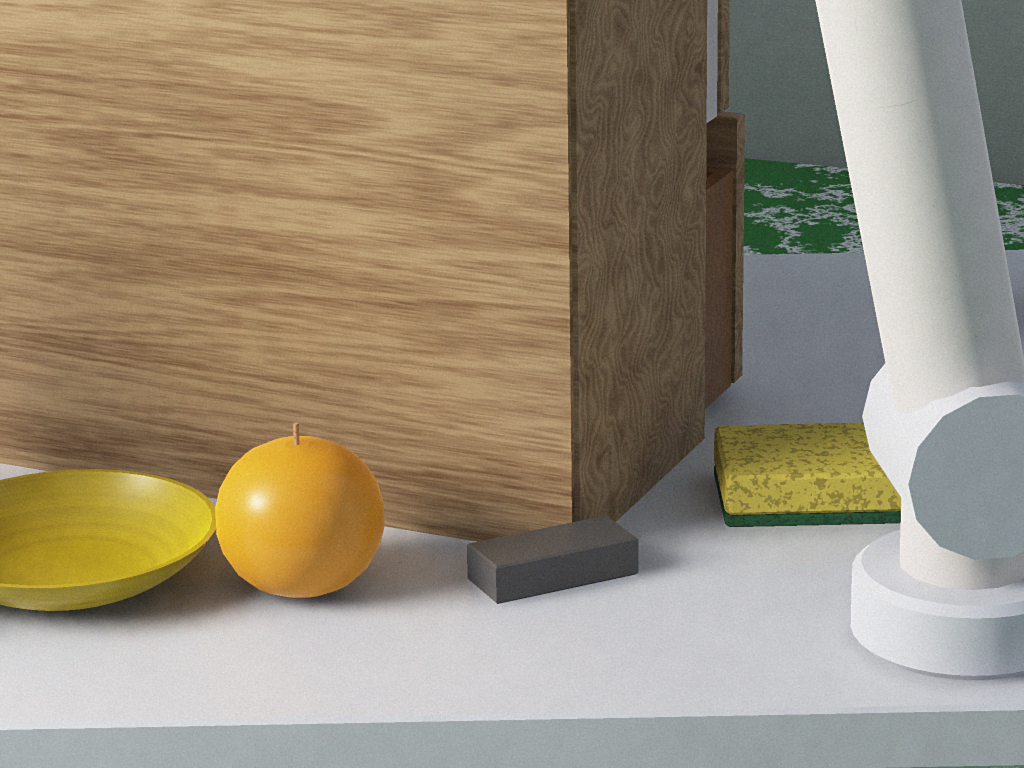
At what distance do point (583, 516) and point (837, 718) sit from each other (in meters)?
0.201

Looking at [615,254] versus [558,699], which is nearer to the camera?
[558,699]

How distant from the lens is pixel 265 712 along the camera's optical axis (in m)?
1.271

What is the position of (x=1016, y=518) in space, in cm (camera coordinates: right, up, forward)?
(21.4, -5.7, 127.0)

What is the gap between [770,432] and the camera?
58.91 inches

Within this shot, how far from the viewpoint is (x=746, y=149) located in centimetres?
459.8

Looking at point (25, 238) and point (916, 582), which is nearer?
point (916, 582)

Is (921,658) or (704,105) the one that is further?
(704,105)

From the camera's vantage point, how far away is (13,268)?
1503 millimetres

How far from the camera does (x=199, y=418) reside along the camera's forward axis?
148.5cm

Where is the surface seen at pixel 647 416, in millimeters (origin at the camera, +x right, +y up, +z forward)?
(67, -16, 1481)

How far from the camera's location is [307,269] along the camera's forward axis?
4.692 feet

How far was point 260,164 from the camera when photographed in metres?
1.422

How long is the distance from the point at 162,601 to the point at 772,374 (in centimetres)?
42.2

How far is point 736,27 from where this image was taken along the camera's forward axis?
4.539 meters

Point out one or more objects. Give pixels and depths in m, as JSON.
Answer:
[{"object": "bowl", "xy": [95, 536], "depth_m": 1.441}, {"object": "block", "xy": [552, 559], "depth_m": 1.376}]

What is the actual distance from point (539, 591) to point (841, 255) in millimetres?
540

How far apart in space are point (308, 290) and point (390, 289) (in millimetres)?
44
